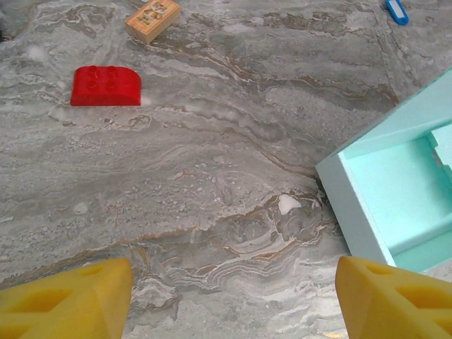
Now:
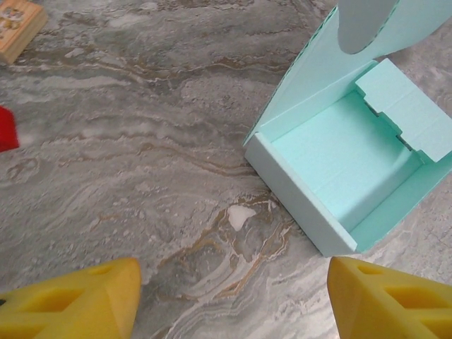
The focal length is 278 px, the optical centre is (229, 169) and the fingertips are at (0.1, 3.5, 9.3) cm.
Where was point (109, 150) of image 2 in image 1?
[201, 125]
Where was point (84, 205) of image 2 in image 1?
[174, 160]
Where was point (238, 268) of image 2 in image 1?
[276, 242]
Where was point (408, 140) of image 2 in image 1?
out of view
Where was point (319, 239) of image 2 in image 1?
[356, 245]
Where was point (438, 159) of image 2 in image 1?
out of view
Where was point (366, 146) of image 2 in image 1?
[426, 191]
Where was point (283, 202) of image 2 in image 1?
[334, 206]
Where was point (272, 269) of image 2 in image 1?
[302, 253]
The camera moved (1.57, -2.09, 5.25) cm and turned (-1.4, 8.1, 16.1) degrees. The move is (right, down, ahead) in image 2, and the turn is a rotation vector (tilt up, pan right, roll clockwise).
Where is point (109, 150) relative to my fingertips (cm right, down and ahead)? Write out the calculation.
In image 1: (201, 125)
Lens distortion: small
With the camera's turn undone = (201, 125) rotated by (1.4, -8.1, -16.1) degrees = (148, 132)
Parallax in x = 148 - 109 = 39 px
Pixels from centre = 148 - 229 = -81 px
Depth = (focal length * move right - pixels from centre * move ahead) / parallax = (278 * 1.57 - (-81) * 5.25) / 39 = (436.46 - (-425.25)) / 39 = 861.71 / 39 = 22.1 cm
Right of the camera = (x - centre x) * depth / focal length = (109 - 229) * 22.1 / 278 = -9.5 cm
Down from the camera = (y - centre y) * depth / focal length = (150 - 169) * 22.1 / 278 = -1.5 cm
Offset = (right, down, depth) - fingertips = (-9.5, -1.5, 22.1) - (0.1, 3.5, 9.3) = (-9.6, -5.0, 12.8) cm
Between the fingers? no
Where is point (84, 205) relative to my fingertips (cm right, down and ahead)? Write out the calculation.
In image 1: (174, 160)
Lens distortion: small
With the camera's turn undone = (174, 160) rotated by (1.4, -8.1, -16.1) degrees = (131, 175)
Parallax in x = 131 - 84 = 47 px
Pixels from centre = 131 - 229 = -98 px
Depth = (focal length * move right - pixels from centre * move ahead) / parallax = (278 * 1.57 - (-98) * 5.25) / 47 = (436.46 - (-514.5)) / 47 = 950.96 / 47 = 20.2 cm
Right of the camera = (x - centre x) * depth / focal length = (84 - 229) * 20.2 / 278 = -10.5 cm
Down from the camera = (y - centre y) * depth / focal length = (205 - 169) * 20.2 / 278 = 2.6 cm
Offset = (right, down, depth) - fingertips = (-10.5, 2.6, 20.2) - (0.1, 3.5, 9.3) = (-10.6, -0.9, 10.9) cm
Between the fingers? no
